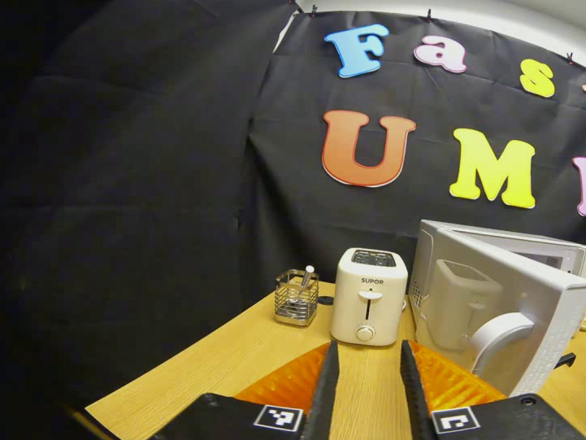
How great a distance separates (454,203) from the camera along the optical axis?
70.5 cm

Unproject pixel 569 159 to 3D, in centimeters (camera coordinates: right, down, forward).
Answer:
(99.3, -30.2, 52.7)

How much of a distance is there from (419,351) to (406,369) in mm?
17

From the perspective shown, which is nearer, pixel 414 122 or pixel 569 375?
pixel 569 375

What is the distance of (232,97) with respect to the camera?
2.529 feet

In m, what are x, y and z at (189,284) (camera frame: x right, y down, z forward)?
(-0.339, 0.214, 0.754)

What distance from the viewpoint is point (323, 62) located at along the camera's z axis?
2.715ft

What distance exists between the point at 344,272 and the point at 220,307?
2.035 ft

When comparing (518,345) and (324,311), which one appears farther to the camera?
(324,311)

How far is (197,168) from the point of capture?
2.413ft

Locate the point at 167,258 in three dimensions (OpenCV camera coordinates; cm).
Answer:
(-37.7, 11.4, 69.3)

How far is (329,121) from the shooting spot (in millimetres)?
817

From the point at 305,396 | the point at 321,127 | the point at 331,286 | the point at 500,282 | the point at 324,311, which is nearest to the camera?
the point at 305,396

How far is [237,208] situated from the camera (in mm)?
872

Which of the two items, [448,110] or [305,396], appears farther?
[448,110]

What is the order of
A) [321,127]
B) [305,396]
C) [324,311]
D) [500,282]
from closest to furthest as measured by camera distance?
[305,396] → [500,282] → [324,311] → [321,127]

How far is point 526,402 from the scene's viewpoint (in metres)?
0.04

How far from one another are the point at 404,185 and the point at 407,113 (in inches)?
11.54

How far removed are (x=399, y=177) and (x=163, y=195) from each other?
2.337ft

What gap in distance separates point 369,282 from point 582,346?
51.0 cm

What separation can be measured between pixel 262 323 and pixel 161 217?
44.4 centimetres

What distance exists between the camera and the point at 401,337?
1.279 ft

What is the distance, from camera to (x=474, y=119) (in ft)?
2.25
